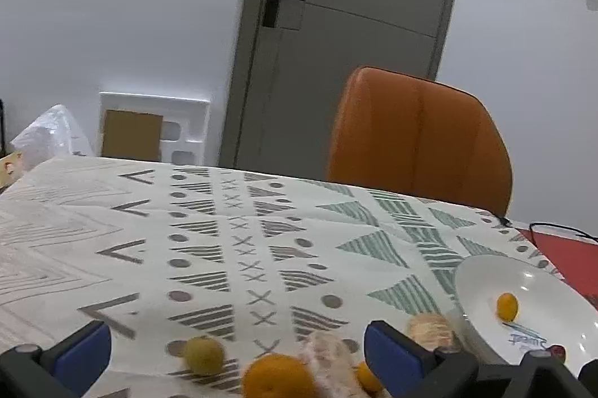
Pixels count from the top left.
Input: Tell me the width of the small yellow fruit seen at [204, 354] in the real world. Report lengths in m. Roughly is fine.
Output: 0.03
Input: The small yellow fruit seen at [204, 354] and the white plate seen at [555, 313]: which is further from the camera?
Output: white plate
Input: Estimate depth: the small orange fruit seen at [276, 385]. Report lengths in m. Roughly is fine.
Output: 0.23
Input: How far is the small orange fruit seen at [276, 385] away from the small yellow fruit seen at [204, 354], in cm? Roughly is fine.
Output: 5
